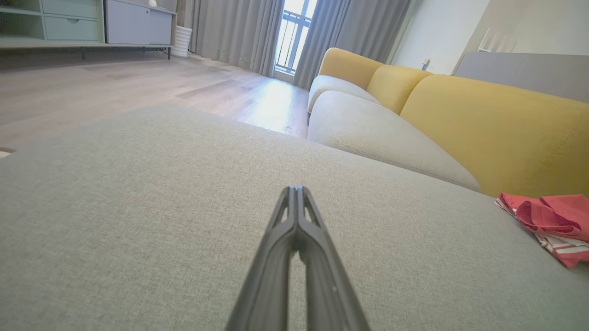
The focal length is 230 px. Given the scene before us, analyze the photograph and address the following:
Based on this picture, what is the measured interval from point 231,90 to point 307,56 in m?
1.78

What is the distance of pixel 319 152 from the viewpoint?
43.9 cm

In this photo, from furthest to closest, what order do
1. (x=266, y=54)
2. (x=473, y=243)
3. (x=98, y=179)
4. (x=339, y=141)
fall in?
(x=266, y=54) > (x=339, y=141) > (x=473, y=243) > (x=98, y=179)

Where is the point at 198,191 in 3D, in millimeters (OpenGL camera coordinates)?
(-105, -18, -244)

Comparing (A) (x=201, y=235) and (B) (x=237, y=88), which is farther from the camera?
(B) (x=237, y=88)

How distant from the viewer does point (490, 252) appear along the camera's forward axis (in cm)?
29.8

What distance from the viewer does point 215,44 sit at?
3387 millimetres

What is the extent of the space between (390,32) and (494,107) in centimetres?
298.4

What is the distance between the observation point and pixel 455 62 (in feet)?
5.39

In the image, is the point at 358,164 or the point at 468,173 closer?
the point at 358,164

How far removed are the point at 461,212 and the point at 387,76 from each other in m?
2.06

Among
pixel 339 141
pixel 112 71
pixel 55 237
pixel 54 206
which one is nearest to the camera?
pixel 55 237

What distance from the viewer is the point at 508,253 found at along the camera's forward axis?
12.07 inches

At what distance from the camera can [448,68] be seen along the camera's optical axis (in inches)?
67.43

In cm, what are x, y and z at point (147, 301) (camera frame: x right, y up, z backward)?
(-9.8, -8.5, -14.7)

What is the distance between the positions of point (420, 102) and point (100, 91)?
6.431ft

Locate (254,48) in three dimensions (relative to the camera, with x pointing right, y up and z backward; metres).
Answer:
(-0.611, 1.936, -3.398)

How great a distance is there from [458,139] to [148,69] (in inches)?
94.59

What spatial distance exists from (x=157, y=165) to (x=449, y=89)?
140.1 centimetres

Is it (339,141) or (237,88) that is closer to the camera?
(339,141)

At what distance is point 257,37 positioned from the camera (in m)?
3.33

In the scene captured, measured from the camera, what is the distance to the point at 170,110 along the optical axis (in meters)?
0.42

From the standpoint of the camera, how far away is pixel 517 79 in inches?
43.50
